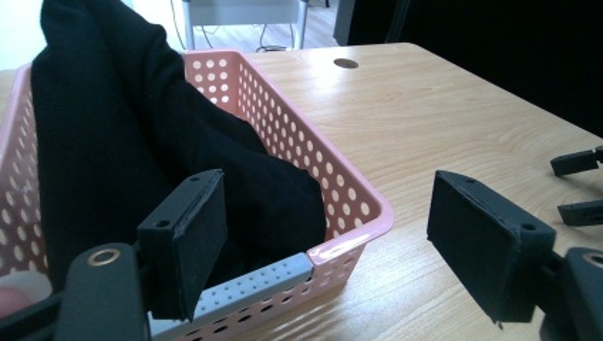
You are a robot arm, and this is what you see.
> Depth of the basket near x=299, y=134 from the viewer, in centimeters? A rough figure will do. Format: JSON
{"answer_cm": 27}
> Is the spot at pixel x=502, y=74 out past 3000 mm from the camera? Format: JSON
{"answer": false}
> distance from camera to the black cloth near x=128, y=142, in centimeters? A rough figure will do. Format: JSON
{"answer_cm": 14}
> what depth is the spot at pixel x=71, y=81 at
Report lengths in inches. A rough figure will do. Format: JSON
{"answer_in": 5}
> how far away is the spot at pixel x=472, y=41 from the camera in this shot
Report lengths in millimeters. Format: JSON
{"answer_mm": 1388}
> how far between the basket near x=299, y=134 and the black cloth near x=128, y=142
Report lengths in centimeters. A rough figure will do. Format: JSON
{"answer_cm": 15}
